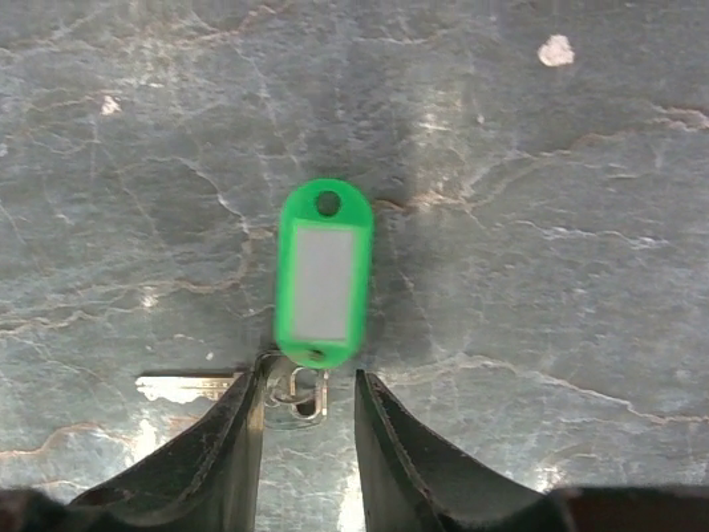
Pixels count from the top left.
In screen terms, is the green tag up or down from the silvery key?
Up

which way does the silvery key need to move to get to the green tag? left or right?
Right

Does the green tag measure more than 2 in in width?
No

